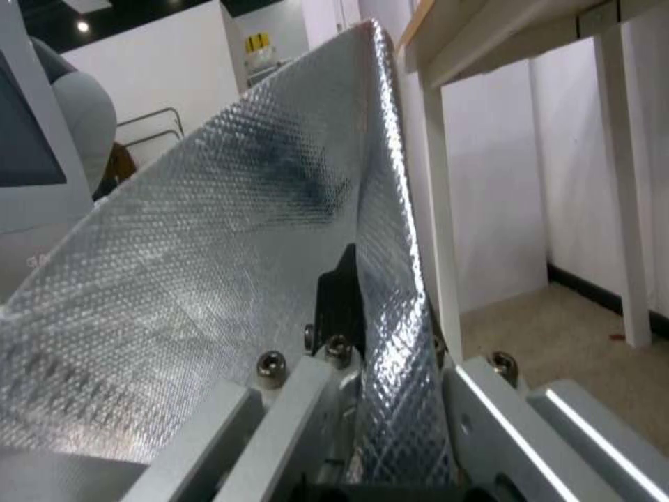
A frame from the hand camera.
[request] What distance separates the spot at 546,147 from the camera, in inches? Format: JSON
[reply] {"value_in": 50.2}
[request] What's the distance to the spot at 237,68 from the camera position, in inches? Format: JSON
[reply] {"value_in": 124.7}
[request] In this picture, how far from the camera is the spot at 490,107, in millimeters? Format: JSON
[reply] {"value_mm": 1271}
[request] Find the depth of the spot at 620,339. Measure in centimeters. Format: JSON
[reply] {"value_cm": 100.8}
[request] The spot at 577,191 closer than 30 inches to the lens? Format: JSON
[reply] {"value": false}
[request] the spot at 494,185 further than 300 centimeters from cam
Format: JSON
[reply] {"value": false}
